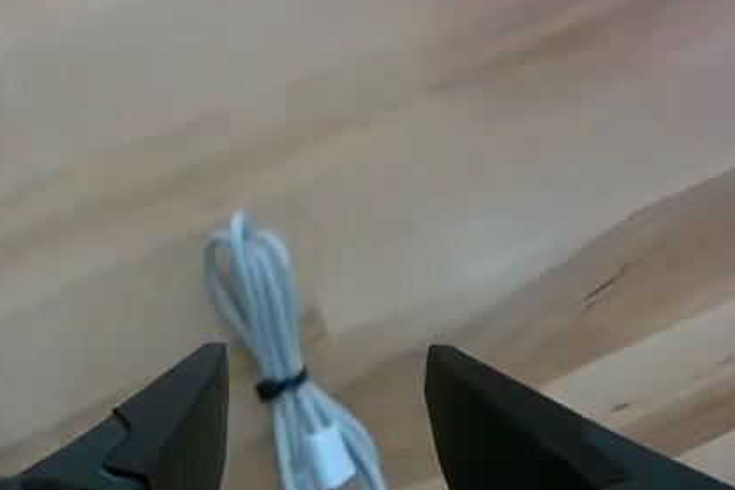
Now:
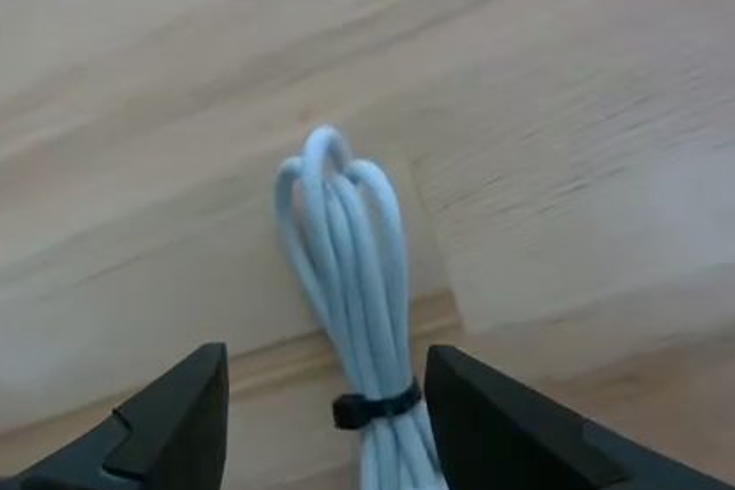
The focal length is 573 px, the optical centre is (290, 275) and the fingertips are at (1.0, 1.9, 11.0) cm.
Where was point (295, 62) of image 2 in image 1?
[213, 171]
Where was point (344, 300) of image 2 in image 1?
[260, 321]
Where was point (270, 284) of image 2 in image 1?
[189, 319]
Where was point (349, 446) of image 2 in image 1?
[267, 414]
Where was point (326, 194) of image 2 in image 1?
[245, 253]
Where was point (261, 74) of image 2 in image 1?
[190, 178]
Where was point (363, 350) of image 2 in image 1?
[273, 351]
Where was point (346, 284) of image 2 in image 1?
[261, 310]
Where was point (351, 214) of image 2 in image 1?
[261, 265]
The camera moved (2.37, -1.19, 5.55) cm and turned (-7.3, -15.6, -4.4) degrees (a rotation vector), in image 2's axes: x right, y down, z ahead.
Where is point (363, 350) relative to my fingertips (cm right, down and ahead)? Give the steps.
Match in image 1: (273, 351)
Lens distortion: small
With the camera's turn undone = (273, 351) rotated by (7.3, 15.6, 4.4) degrees = (428, 283)
Disparity in y = 283 - 350 = -67 px
Pixels from centre = 283 - 275 = 8 px
Depth = (focal length × move down - pixels from centre × move ahead) / disparity = (573 × (-1.19) - 8 × 5.55) / (-67) = (-681.87 - 44.4) / (-67) = -726.27 / (-67) = 10.8 cm
Right of the camera = (x - centre x) × depth / focal length = (363 - 290) × 10.8 / 573 = 1.4 cm
Down from the camera = (y - centre y) × depth / focal length = (350 - 275) × 10.8 / 573 = 1.4 cm
Offset = (right, down, depth) - fingertips = (1.4, 1.4, 10.8) - (1.0, 1.9, 11.0) = (0.4, -0.5, -0.2) cm
Would closing now pinch that exact spot? yes
